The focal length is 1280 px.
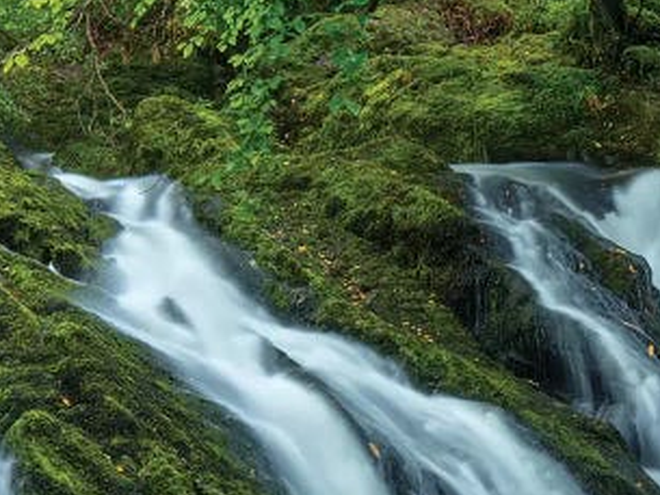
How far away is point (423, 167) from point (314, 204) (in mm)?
858

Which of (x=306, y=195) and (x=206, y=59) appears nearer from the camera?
(x=306, y=195)

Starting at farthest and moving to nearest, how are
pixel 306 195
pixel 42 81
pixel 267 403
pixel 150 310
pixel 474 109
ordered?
pixel 42 81 → pixel 474 109 → pixel 306 195 → pixel 150 310 → pixel 267 403

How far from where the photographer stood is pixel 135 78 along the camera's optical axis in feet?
48.3

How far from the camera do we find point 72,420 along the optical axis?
5592 millimetres

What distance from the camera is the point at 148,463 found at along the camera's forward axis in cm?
538

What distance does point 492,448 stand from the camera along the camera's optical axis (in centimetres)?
668

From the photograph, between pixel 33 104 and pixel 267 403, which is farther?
pixel 33 104

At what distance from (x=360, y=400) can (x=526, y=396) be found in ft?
3.54

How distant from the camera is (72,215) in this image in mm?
9245

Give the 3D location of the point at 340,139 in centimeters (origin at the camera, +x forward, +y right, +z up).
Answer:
(1237, 11, 103)

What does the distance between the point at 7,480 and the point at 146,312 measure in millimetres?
2610

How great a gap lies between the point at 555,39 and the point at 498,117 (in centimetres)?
142

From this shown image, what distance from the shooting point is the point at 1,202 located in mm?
8555

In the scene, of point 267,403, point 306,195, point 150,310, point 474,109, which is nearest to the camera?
point 267,403

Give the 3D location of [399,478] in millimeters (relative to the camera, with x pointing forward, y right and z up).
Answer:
(6205, 338, -1135)

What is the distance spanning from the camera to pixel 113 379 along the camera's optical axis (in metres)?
5.90

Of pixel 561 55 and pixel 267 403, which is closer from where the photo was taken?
pixel 267 403

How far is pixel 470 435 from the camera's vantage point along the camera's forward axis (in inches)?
268

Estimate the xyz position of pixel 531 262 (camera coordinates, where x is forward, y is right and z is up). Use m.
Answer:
(8.77, 1.39, -0.10)

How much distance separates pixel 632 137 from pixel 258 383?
568cm

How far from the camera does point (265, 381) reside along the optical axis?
22.7ft

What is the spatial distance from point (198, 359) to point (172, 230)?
2904mm
